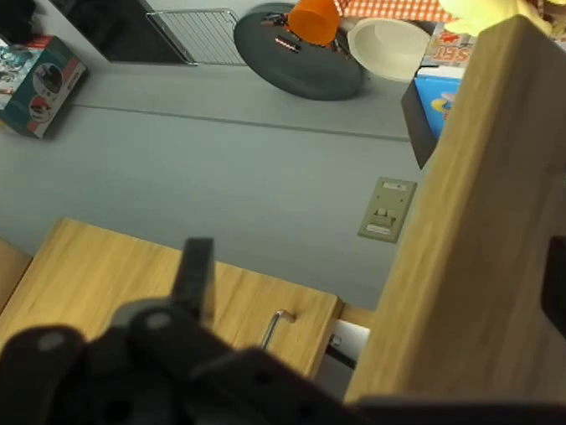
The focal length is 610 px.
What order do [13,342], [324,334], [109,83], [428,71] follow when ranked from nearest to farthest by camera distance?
[13,342], [324,334], [428,71], [109,83]

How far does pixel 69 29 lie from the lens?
1.456m

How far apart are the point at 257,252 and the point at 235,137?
0.281 m

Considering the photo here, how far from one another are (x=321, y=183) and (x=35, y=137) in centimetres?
82.7

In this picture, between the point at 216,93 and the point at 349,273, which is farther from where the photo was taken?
the point at 216,93

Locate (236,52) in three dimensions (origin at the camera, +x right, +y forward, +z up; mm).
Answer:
(-97, 1254, 332)

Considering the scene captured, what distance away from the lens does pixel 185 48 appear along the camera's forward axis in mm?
1328

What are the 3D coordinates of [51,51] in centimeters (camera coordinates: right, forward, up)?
(-58.3, 150.4, 40.5)

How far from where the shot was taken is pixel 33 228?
1456 millimetres

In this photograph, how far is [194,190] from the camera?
1.268m

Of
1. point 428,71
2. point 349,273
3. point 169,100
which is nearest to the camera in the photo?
point 428,71

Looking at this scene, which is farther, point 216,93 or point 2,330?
point 216,93

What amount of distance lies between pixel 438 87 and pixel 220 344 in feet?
2.428

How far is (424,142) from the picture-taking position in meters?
0.910

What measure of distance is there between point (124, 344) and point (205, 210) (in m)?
1.125

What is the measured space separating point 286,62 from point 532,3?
1.735ft

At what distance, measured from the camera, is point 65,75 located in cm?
154.8

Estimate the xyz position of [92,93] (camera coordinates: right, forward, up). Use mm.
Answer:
(-498, 1570, 311)

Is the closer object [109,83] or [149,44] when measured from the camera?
[149,44]

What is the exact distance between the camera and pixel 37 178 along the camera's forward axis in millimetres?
1529

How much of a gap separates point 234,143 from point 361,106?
280 millimetres

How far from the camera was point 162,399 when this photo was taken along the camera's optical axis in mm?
117

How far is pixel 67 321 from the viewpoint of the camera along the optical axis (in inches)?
29.44
